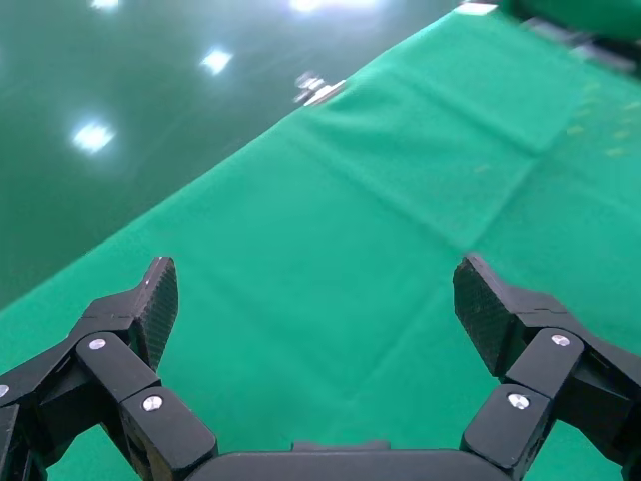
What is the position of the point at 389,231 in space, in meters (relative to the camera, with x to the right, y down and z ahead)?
(0.088, -0.011, 0.581)

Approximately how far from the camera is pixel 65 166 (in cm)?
50.4

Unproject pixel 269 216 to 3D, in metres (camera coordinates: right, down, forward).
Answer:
(-0.064, -0.029, 0.542)

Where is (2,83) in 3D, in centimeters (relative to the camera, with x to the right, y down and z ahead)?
(-41.9, -20.7, 54.1)

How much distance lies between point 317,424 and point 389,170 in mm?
365

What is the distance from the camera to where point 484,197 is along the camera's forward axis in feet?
2.168

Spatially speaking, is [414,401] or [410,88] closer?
[414,401]

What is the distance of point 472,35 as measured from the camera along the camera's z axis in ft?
2.974

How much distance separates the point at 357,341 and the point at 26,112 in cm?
50.1

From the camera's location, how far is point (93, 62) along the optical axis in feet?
1.955

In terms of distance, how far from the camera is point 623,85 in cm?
93.9

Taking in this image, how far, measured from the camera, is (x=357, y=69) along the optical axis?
2.460 ft

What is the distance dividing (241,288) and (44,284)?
0.674ft

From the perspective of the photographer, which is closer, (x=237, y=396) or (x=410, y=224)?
(x=237, y=396)

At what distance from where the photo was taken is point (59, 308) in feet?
1.380

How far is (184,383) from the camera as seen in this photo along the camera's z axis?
415 mm

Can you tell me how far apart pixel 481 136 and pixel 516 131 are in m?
0.078

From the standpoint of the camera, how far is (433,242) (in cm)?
59.2

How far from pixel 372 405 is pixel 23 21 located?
2.340ft

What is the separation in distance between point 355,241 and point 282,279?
0.111 metres
